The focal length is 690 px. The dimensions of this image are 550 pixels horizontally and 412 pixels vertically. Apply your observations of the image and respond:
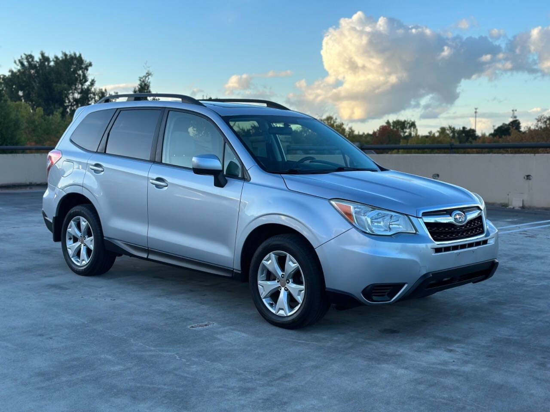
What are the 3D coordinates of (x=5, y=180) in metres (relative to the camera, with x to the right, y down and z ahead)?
(-7.56, -0.72, 19.38)

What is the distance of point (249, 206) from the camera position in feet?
18.5

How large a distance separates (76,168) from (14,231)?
3.80 m

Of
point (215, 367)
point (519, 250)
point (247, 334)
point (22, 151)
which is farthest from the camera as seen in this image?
point (22, 151)

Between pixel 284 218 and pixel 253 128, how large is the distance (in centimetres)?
122

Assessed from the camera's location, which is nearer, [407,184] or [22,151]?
[407,184]

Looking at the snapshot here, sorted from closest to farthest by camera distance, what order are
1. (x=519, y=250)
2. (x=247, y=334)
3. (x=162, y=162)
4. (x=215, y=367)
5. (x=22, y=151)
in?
(x=215, y=367) → (x=247, y=334) → (x=162, y=162) → (x=519, y=250) → (x=22, y=151)

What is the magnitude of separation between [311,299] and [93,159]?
3.19 m

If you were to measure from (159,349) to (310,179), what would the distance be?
1787mm

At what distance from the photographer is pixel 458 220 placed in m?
5.45

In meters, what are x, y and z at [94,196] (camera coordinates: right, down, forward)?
(-1.87, -0.10, 7.12)

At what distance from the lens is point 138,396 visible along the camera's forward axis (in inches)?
156

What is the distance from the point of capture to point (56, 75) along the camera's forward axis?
3135 inches

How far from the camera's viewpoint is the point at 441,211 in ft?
17.6

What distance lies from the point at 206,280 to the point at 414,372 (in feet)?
10.6

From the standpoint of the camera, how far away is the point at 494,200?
48.3 feet

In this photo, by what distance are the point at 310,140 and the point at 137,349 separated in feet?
8.95

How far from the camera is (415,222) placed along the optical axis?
203 inches

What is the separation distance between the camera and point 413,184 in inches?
230

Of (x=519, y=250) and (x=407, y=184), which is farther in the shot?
(x=519, y=250)

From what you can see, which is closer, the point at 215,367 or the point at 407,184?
the point at 215,367

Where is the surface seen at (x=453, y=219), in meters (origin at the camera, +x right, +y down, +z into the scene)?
(1.40, 0.11, 5.41)

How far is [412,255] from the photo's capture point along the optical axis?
5055 mm
